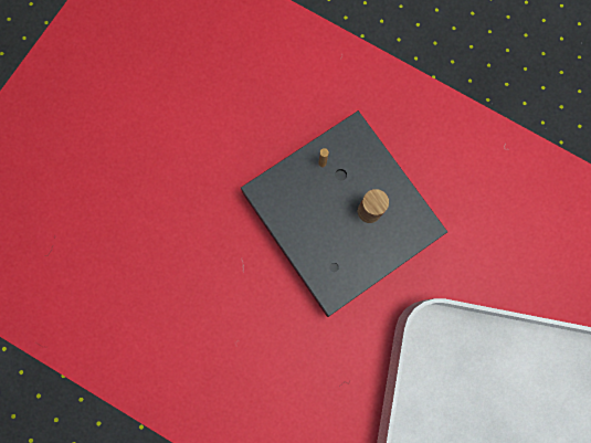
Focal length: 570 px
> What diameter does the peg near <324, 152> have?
Roughly 6 millimetres.
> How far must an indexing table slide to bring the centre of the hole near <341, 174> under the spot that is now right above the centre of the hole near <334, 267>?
Roughly 65 millimetres.
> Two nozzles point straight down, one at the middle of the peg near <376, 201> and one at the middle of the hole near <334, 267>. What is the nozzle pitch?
Roughly 46 millimetres.
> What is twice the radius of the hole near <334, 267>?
Roughly 6 millimetres.
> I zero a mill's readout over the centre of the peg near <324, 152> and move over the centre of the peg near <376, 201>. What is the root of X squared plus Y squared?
Roughly 47 millimetres.
